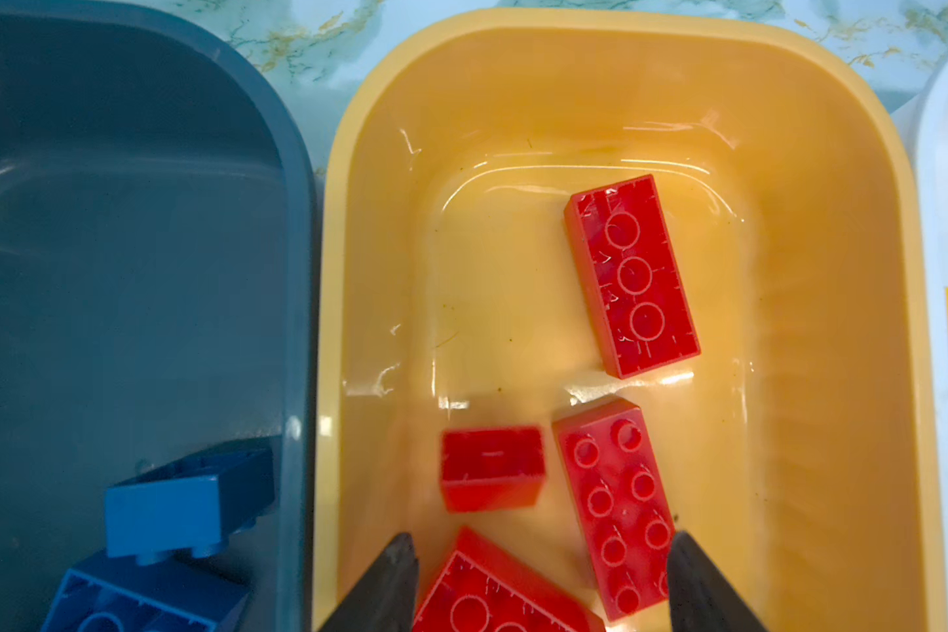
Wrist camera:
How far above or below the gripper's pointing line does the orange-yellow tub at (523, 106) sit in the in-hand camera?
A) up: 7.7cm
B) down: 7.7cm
A
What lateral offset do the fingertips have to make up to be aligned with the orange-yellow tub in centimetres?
left: 0.3cm
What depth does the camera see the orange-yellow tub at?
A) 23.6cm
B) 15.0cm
B
